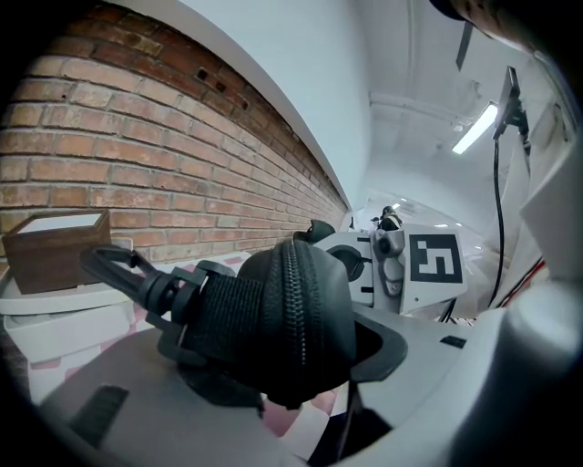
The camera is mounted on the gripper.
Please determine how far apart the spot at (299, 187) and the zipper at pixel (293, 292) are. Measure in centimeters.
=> 94.6
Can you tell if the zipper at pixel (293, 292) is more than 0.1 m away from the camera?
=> No.
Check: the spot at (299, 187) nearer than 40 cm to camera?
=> No.
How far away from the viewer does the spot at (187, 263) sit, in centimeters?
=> 43.3
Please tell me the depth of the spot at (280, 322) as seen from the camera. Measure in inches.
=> 2.4
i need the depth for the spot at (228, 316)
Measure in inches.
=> 2.5
